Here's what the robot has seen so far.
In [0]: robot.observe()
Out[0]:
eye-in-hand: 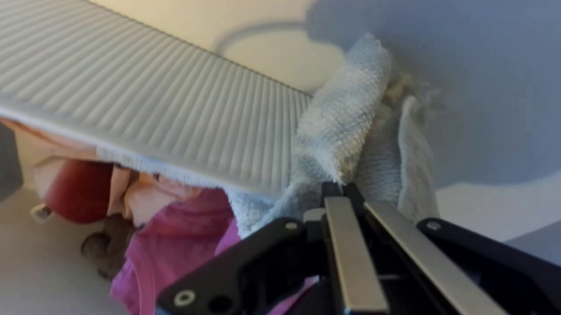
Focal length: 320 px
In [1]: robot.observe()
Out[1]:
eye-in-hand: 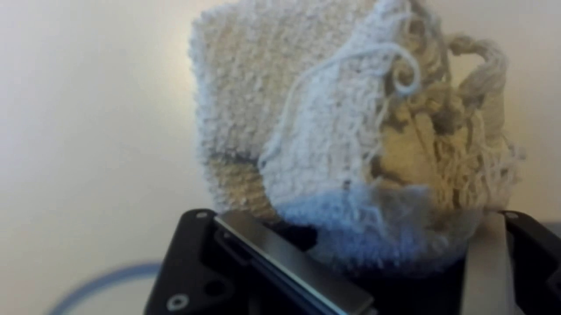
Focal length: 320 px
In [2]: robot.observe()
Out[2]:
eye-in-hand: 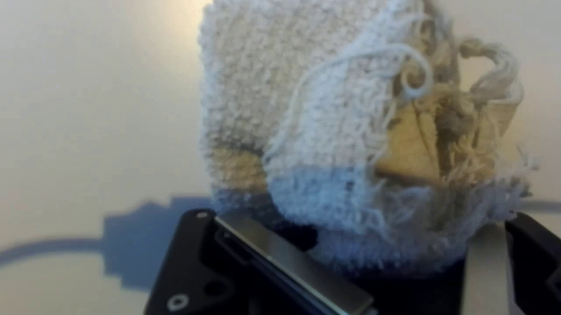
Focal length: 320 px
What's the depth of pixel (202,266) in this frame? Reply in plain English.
From where the picture was taken, pixel (202,266) is about 0.085 meters away.
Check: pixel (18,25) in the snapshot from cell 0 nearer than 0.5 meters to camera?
yep
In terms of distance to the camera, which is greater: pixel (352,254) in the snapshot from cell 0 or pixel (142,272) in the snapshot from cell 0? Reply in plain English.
Looking at pixel (352,254) in the snapshot from cell 0 and pixel (142,272) in the snapshot from cell 0, the one further back is pixel (142,272) in the snapshot from cell 0.
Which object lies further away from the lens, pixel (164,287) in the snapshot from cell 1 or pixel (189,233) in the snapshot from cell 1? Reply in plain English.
Of the pair pixel (164,287) in the snapshot from cell 1 and pixel (189,233) in the snapshot from cell 1, the one farther out is pixel (189,233) in the snapshot from cell 1.
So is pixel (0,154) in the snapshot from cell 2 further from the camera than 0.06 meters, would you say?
yep
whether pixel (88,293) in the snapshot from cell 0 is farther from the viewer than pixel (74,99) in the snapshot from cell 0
yep
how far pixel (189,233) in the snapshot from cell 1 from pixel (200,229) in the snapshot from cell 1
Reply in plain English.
The real-world distance between pixel (189,233) in the snapshot from cell 1 and pixel (200,229) in the snapshot from cell 1 is approximately 0.004 meters.
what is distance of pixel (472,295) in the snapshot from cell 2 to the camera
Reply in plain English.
Along the camera's viewing axis, pixel (472,295) in the snapshot from cell 2 is 0.072 meters out.
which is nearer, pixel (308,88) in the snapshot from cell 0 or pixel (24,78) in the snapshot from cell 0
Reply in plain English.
Depth-wise, of pixel (308,88) in the snapshot from cell 0 and pixel (24,78) in the snapshot from cell 0, the nearer is pixel (24,78) in the snapshot from cell 0.
